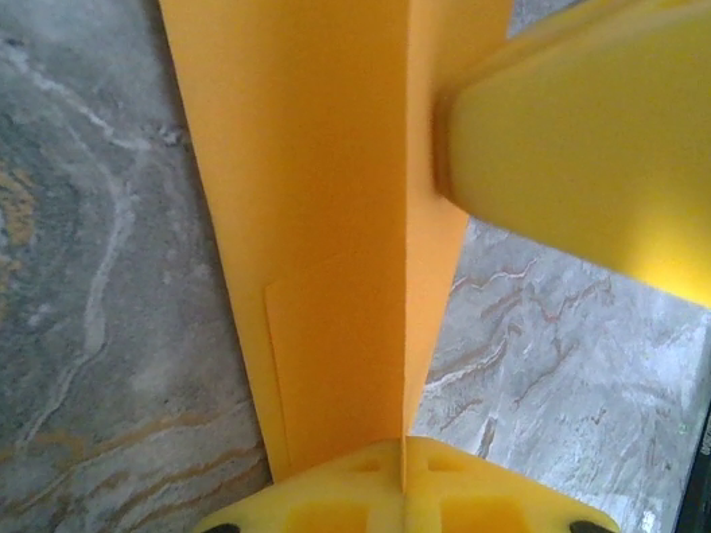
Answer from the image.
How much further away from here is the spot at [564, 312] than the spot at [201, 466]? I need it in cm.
Approximately 9 cm
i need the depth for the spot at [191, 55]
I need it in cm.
Approximately 7 cm
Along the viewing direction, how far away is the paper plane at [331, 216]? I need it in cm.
Approximately 8 cm
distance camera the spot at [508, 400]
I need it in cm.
Approximately 14 cm
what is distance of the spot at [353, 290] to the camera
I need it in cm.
Approximately 9 cm
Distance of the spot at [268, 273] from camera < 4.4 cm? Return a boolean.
False
